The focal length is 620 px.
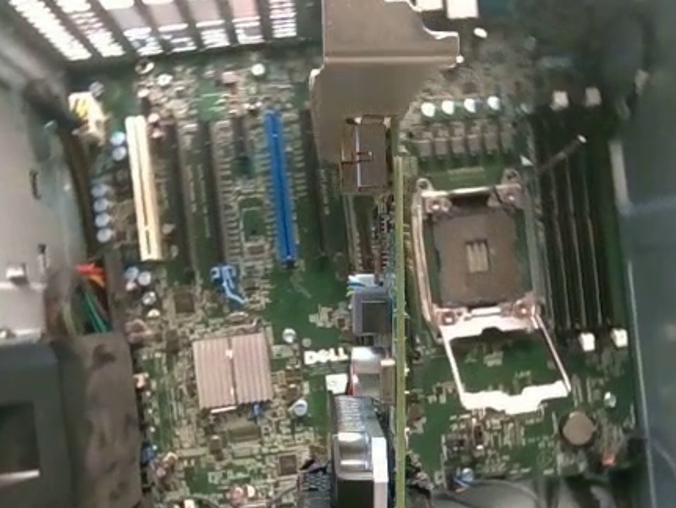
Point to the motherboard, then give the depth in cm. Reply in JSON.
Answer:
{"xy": [240, 232], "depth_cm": 38.0}

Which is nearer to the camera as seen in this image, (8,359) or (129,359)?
(8,359)

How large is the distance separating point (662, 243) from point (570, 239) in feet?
0.180

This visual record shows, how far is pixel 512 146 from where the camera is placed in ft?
1.269

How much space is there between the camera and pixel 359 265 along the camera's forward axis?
1.237 feet

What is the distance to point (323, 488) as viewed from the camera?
140 mm

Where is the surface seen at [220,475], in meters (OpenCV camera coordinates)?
(-0.072, 0.136, 0.367)

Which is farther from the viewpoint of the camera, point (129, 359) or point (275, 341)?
point (275, 341)

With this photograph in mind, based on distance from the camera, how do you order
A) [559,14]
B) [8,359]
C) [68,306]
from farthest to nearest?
1. [559,14]
2. [68,306]
3. [8,359]

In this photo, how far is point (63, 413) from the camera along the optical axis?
257 mm

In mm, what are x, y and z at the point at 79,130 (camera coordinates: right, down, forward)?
(-148, -70, 356)

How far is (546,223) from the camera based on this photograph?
38.7 centimetres

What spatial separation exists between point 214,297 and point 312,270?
0.062 meters

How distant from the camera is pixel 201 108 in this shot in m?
0.385

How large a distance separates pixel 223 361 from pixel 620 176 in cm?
26.8

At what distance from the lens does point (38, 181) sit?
323 millimetres

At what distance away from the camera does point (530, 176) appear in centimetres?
38.9

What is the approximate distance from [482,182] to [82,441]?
0.880 ft
